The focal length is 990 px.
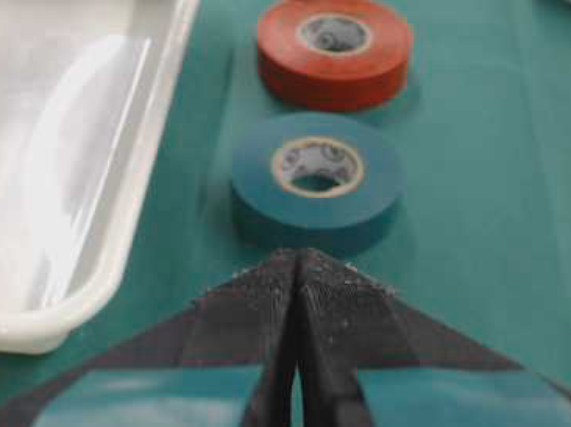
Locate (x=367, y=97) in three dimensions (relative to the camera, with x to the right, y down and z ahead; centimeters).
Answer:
(3.4, -4.8, 41.3)

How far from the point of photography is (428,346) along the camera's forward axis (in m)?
0.099

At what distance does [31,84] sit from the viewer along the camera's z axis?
1.366ft

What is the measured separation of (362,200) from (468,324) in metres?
0.057

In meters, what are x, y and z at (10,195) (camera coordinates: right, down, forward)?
(-0.102, -0.007, 0.366)

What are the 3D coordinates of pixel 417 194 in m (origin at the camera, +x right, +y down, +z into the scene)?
(0.050, -0.007, 0.379)

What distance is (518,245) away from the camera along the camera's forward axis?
36.1 centimetres

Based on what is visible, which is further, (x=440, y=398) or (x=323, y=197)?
(x=323, y=197)

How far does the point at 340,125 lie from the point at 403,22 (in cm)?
7.8

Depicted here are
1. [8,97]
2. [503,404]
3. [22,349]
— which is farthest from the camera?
[8,97]

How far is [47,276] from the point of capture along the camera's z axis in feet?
1.109

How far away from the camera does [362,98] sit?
0.413 meters

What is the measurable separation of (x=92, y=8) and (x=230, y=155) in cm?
12.0

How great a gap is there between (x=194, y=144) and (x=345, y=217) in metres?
0.082

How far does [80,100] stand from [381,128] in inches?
4.91

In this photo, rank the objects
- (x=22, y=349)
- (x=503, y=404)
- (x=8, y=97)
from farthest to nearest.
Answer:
(x=8, y=97), (x=22, y=349), (x=503, y=404)

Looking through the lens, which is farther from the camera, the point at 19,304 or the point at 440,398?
the point at 19,304

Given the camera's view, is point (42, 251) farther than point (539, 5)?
No

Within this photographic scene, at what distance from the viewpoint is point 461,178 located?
0.387m

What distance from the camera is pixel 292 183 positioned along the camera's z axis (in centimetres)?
36.9

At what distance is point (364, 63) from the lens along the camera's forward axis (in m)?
0.413

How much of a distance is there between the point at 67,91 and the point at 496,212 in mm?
182

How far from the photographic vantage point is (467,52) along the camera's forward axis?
0.452 metres
